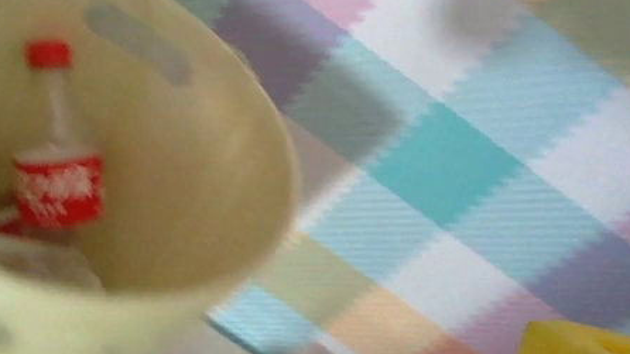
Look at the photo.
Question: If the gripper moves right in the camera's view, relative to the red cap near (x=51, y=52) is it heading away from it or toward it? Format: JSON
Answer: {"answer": "away from it"}

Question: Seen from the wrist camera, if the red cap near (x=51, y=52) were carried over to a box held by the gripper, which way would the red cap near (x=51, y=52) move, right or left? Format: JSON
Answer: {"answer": "right"}

